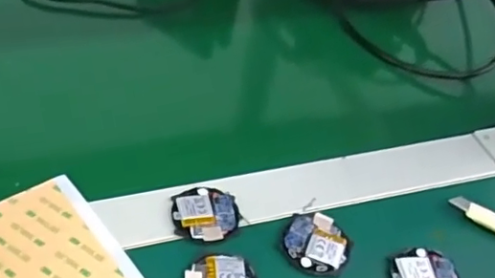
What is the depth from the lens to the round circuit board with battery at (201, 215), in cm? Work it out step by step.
Opposite edges: (170, 214), (240, 214)
True size parallel to the image plane ≈ 4.5 cm
Size in pixels = 240 - 170 = 70 px
Focal length ≈ 570 px
Distance = focal length * true size / size in pixels = 570 * 4.5 / 70 = 36.6 cm
